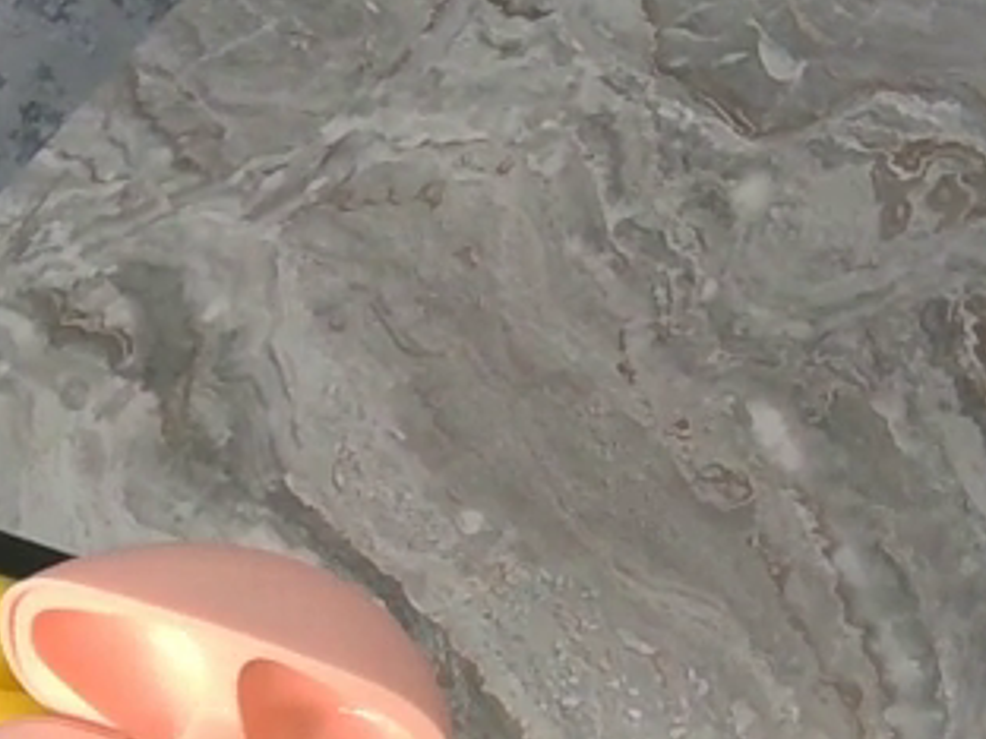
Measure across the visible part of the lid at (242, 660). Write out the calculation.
Real span ≈ 4.1 cm
Edges: (21, 582), (447, 734)
Span in the image = √((447 − 21)² + (734 − 582)²) = 452 px
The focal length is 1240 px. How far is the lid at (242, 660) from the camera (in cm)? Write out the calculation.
Depth = focal length × real span / span in the image = 1240 × 4.1 / 452 = 11.2 cm
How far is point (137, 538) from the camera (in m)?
0.514
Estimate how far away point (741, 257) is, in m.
0.476
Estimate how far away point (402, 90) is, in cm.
58.3
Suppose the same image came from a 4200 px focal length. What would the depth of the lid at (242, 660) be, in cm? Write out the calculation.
Depth = focal length × real span / span in the image = 4200 × 4.1 / 452 = 38.1 cm
